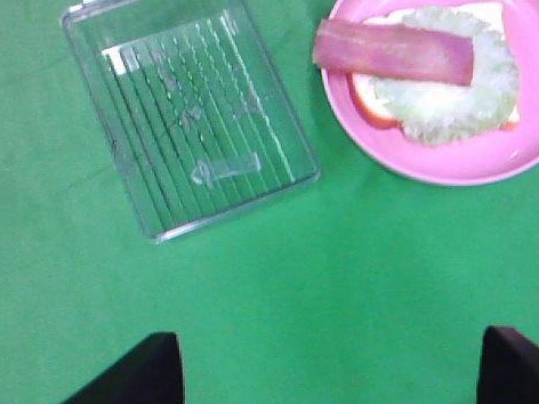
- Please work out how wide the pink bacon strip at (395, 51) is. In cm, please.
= 4.3
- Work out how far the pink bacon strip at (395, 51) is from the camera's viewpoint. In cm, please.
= 44.1
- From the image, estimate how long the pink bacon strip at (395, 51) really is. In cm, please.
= 12.5
